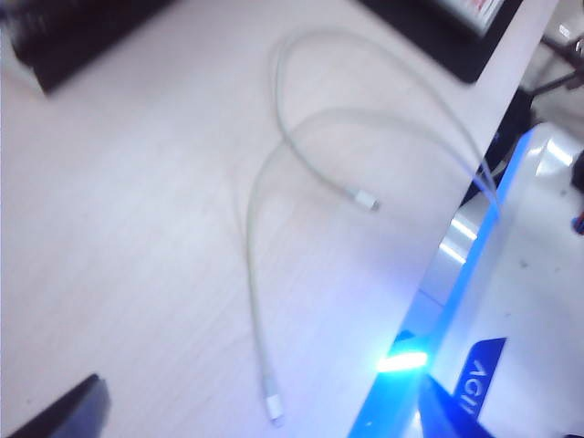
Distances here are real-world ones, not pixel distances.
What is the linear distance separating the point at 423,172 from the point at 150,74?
25.6cm

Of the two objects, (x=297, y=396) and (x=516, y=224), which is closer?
(x=297, y=396)

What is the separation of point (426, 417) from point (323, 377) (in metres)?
0.222

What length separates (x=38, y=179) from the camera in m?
0.290

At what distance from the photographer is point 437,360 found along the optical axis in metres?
0.331

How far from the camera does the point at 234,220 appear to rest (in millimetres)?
321

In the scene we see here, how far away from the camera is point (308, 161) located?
358 mm

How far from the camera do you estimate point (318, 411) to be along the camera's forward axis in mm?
292

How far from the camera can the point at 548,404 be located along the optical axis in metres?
0.346

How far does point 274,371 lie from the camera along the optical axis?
0.959ft

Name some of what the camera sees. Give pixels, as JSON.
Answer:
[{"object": "cable", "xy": [313, 168]}]

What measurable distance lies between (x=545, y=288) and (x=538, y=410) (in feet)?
0.350

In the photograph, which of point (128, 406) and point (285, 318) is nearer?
point (128, 406)

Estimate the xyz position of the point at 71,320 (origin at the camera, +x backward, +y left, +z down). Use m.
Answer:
(-0.267, 0.146, 0.065)

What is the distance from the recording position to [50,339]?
0.260m

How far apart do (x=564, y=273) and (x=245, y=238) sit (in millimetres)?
308

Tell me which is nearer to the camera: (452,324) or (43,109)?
(43,109)

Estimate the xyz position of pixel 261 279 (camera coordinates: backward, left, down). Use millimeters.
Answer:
(-311, 29, 45)
